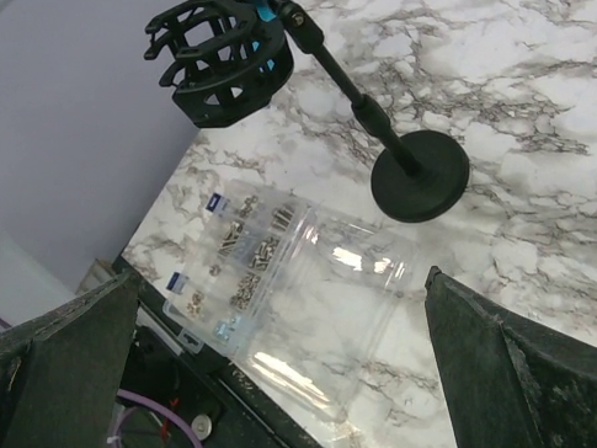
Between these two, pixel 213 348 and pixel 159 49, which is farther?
pixel 213 348

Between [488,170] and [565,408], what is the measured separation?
1.522 ft

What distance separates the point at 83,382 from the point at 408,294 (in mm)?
417

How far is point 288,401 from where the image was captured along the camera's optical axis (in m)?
0.521

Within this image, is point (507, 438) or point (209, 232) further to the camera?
point (209, 232)

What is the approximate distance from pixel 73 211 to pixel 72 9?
0.294 m

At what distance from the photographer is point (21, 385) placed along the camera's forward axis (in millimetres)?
88

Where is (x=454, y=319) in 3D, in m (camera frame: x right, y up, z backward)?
(0.039, -0.024, -0.121)

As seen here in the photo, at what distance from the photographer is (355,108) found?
0.429m

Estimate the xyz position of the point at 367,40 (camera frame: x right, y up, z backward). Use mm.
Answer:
(96, 256, -670)

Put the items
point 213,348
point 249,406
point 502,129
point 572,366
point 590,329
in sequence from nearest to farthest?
1. point 572,366
2. point 590,329
3. point 502,129
4. point 249,406
5. point 213,348

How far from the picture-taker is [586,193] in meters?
0.439

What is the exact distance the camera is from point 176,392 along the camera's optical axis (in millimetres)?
601

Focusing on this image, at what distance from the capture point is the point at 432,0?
2.079 feet

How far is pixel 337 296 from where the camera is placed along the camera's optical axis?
539mm

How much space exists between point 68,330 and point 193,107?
0.751ft

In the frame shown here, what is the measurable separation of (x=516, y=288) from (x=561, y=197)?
97 mm

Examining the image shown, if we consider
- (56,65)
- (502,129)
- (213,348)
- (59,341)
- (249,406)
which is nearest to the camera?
(59,341)

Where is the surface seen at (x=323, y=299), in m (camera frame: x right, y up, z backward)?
(0.028, -0.085, -0.547)

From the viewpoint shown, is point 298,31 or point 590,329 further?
point 590,329

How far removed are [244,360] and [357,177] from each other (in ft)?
0.841

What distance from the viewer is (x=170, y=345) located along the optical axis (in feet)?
2.117

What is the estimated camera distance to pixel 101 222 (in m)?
0.791
